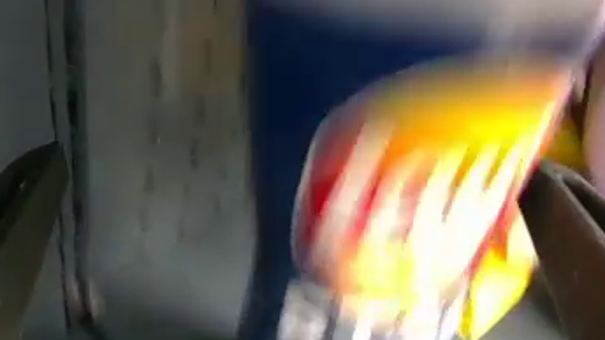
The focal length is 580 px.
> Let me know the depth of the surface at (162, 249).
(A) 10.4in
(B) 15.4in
A
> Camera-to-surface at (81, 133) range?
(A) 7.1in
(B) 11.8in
A
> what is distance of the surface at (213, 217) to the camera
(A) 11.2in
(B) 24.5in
A
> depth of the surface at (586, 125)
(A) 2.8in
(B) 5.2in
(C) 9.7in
C
